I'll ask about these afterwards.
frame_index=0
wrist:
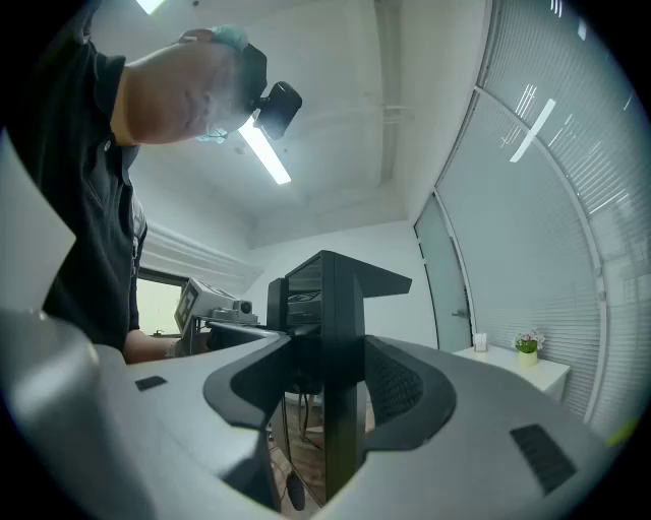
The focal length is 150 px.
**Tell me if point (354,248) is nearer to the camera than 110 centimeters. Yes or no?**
No.

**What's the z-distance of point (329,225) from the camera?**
275 centimeters.

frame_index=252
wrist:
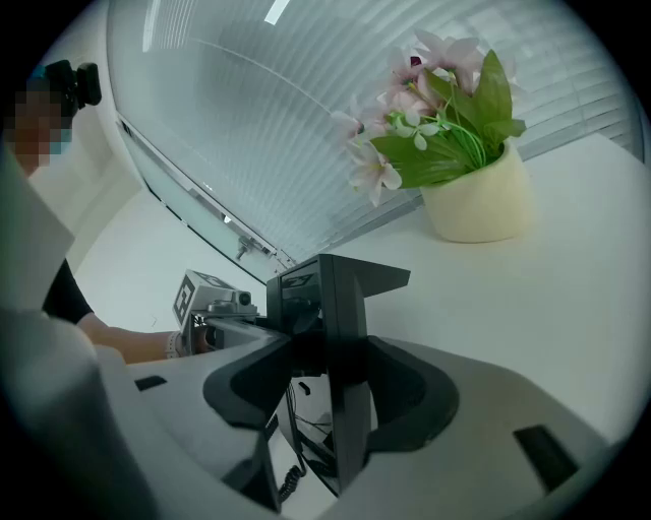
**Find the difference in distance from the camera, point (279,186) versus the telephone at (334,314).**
30 centimeters.

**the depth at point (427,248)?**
19 centimeters.

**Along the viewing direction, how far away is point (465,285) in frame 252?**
12 centimeters.

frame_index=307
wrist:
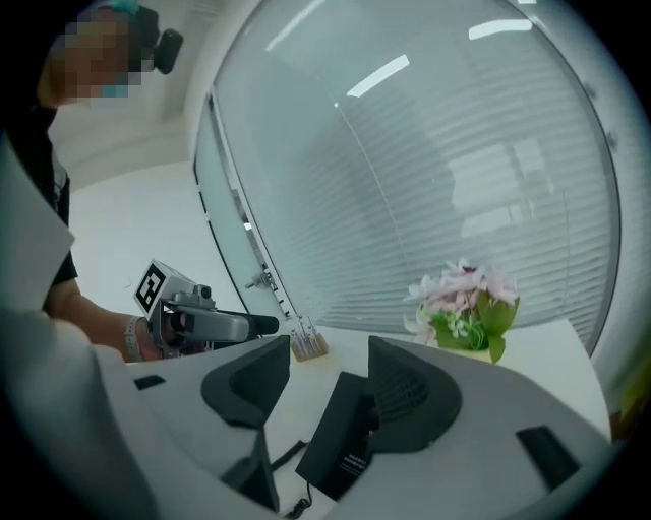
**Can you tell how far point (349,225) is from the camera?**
40 centimeters.

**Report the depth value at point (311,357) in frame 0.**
9 centimeters.

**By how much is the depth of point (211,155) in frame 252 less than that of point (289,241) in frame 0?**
250 centimeters.

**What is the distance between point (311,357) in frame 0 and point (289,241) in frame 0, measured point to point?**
290 centimeters.

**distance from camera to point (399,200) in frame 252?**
29 centimeters.

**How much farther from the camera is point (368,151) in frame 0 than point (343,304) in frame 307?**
149 centimeters.

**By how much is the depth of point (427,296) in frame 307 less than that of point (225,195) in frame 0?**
228 centimeters.

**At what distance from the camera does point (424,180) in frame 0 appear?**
158 centimeters.

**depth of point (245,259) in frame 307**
86 centimeters.

